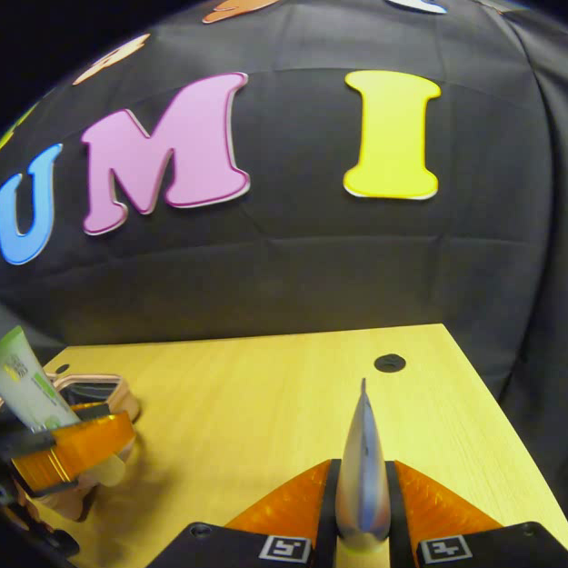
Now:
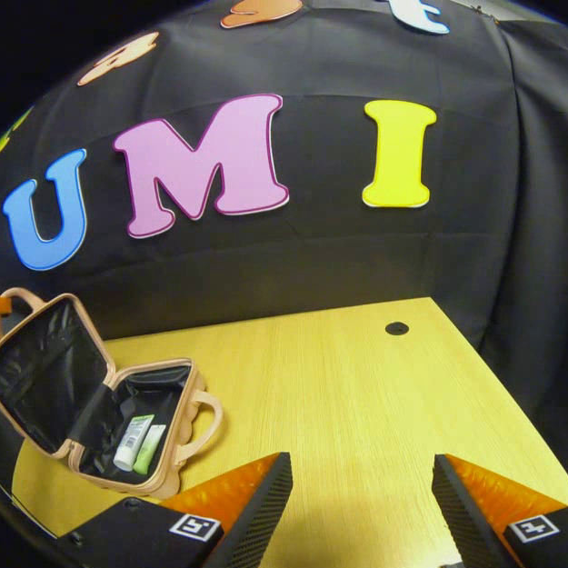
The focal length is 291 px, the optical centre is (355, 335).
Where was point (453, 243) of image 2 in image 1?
[472, 251]
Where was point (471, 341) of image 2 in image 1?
[487, 380]
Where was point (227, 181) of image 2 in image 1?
[180, 168]
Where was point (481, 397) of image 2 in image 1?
[491, 474]
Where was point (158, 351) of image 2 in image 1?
[115, 363]
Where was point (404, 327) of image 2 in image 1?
[400, 361]
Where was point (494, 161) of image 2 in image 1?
[520, 148]
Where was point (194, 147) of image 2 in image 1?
[149, 134]
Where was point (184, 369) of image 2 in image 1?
[115, 386]
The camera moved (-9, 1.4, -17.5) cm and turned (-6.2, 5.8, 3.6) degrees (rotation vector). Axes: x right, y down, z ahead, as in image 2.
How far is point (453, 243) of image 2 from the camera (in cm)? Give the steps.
Match in image 1: (472, 251)
Lens distortion: too large to triangulate
Estimated depth ≈ 69.9 cm
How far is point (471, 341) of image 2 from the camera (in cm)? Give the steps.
Match in image 1: (487, 380)
Lens distortion: too large to triangulate
Estimated depth ≈ 93.3 cm
